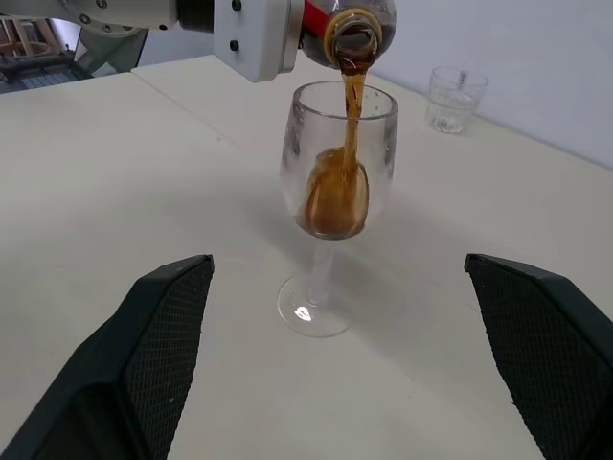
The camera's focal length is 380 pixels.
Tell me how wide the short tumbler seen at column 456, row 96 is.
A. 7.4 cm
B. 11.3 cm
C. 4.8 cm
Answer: A.
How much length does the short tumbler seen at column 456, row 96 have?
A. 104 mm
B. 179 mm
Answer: A.
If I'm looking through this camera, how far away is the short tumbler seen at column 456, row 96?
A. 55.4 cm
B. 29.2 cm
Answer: A.
